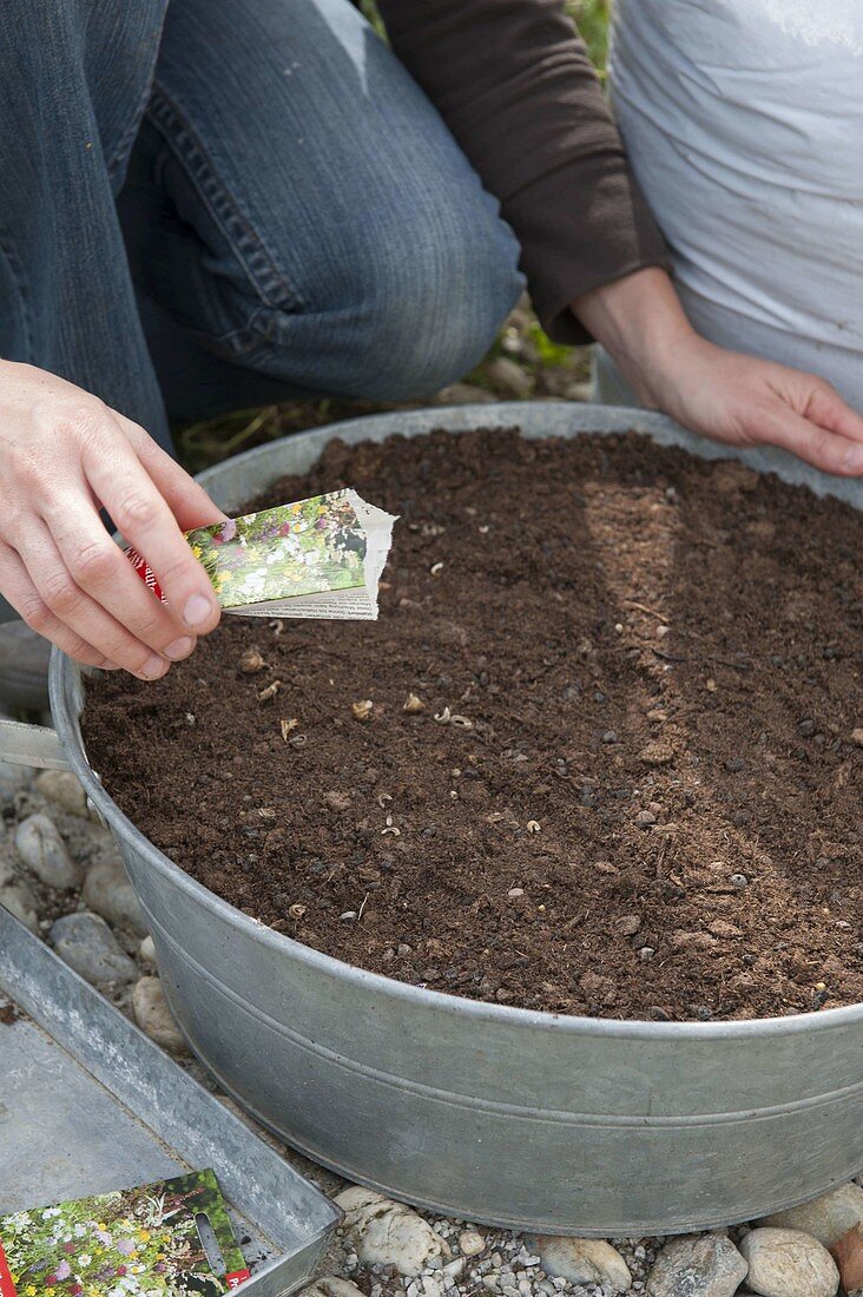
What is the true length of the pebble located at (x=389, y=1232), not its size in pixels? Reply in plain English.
I'd put the pebble located at (x=389, y=1232) at 60 mm.

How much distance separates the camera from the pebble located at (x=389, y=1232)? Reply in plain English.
About 911 mm.

